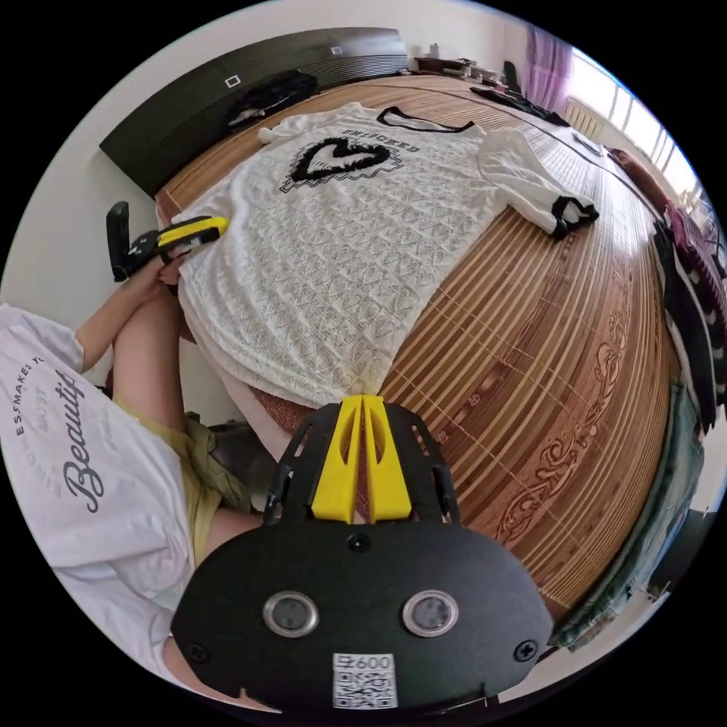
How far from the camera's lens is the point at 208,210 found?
0.208 m

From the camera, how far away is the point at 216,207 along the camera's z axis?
0.204 meters
